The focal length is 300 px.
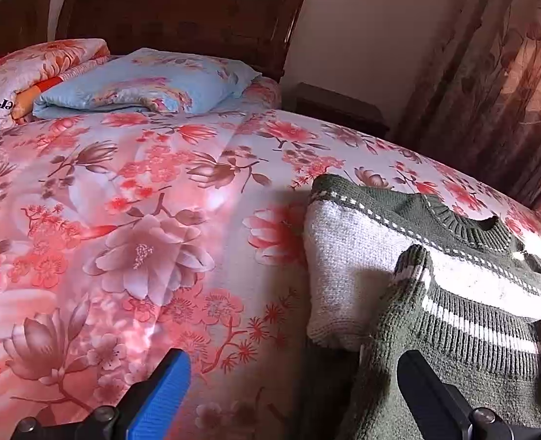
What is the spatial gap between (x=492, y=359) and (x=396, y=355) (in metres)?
0.099

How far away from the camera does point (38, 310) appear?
14.6cm

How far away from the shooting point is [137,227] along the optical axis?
0.211 meters

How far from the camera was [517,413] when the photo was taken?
11.6 centimetres

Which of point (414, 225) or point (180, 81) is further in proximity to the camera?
point (180, 81)

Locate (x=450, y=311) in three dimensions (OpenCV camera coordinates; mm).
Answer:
(118, 56, 165)

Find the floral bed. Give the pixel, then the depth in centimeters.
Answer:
(100, 246), 19.2 centimeters

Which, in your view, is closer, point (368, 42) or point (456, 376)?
point (456, 376)

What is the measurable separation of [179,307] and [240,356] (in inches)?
1.89

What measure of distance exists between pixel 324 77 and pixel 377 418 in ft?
5.782

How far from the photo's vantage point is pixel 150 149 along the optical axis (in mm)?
298

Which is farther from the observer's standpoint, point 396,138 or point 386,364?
point 396,138

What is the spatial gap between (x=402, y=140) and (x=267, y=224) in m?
1.529

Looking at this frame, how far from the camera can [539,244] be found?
0.387 meters

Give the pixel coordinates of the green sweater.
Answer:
[452, 368]

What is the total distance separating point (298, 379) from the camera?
15.0 centimetres

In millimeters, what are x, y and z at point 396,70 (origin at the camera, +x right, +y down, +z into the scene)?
(690, -891, 1473)

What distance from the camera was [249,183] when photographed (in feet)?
0.933

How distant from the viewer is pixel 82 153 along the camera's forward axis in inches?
11.03
